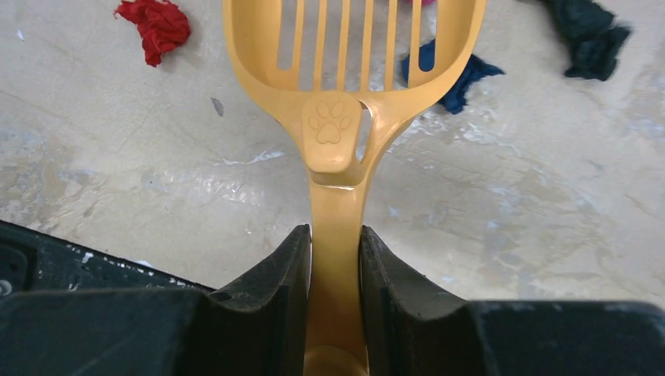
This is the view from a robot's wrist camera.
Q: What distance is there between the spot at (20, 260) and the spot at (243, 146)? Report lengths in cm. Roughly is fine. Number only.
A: 20
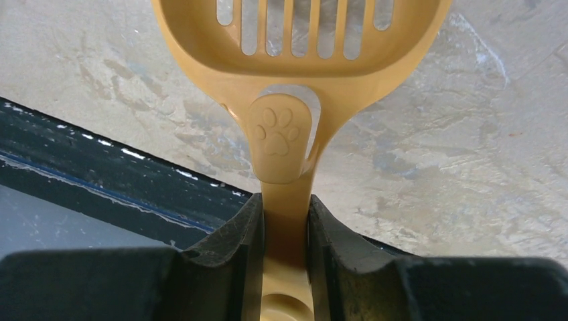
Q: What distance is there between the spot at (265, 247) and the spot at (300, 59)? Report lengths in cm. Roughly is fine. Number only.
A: 8
